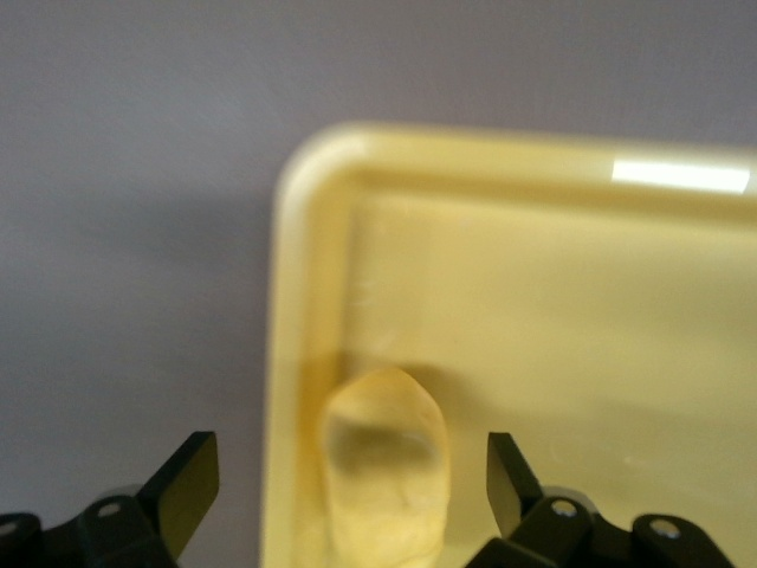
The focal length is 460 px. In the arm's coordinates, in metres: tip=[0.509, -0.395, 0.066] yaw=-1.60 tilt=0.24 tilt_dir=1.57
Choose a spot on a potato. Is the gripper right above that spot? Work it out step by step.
Potato: at (383, 463)
Spot straight below the gripper: (378, 423)
Error right in the image ~ 0.002 m
Error up in the image ~ -0.017 m
Image right, in the arm's axes = (cos(yaw), sin(yaw)) = (cos(-1.60), sin(-1.60)) = (-0.029, -1.000)
Image up, in the arm's axes = (-sin(yaw), cos(yaw)) = (1.000, -0.029)
Move = error right * image right + error up * image up = 0.002 * (-0.029, -1.000) + (-0.017) * (1.000, -0.029) = (-0.017, -0.002) m
Goal = tip + move = (0.509, -0.395) + (-0.017, -0.002) = (0.492, -0.397) m
Distance to move = sqrt((-0.017)**2 + (-0.002)**2) = 0.017 m
Lined up (within 0.02 m)? 0.017 < 0.02, so yes
